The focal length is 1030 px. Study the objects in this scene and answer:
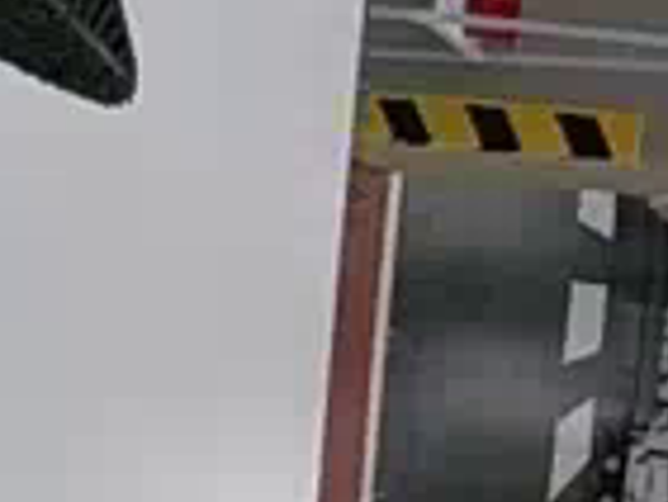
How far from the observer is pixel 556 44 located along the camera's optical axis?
2.018 m

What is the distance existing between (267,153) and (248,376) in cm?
9.5

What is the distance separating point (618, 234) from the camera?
8.739 metres

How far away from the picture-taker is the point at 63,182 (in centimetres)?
33.7

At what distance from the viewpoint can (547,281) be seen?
5817 mm

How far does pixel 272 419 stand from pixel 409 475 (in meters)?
3.339

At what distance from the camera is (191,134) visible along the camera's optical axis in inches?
15.78

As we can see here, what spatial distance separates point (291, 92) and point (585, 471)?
320.59 inches

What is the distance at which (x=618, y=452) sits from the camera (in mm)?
10132

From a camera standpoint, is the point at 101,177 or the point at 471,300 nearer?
the point at 101,177

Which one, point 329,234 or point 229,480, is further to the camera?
point 329,234

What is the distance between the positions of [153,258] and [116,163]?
39 mm

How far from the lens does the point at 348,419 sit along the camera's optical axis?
300.7 centimetres

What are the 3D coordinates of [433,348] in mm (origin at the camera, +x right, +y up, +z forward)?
(380, -367, 3874)

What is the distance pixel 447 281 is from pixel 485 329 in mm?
665

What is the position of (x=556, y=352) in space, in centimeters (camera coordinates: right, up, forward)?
(140.5, -63.9, 635.0)

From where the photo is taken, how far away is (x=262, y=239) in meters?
0.456

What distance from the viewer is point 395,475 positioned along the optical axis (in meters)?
3.562

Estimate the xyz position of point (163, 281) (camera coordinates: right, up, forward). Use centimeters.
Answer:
(-5.9, -1.2, 39.0)

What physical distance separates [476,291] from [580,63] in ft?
8.271

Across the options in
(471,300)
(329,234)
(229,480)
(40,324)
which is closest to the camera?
(40,324)

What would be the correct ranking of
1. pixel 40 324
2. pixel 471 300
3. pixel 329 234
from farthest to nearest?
pixel 471 300, pixel 329 234, pixel 40 324
